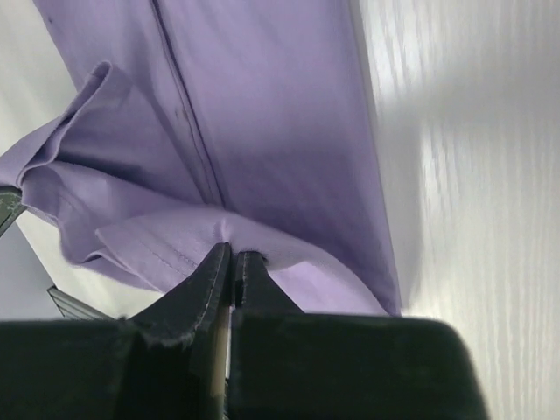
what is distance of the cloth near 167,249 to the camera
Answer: 16.9 centimetres
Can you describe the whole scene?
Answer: A light purple cloth with a visible seam lies on a pale, slightly shiny surface, with part of it bunched and folded over. A dark gripper reaches in from the bottom of the view and meets the fabric at a fold. Parts of other dark equipment show along the left edge.
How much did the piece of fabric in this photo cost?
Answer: The photo can't show what the fabric cost, so I can't tell.
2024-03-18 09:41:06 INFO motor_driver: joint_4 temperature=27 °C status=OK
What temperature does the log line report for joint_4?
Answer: The log reports 27 °C for joint_4.
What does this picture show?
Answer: A dark gripper is at a partly folded piece of purple fabric lying on a pale surface.
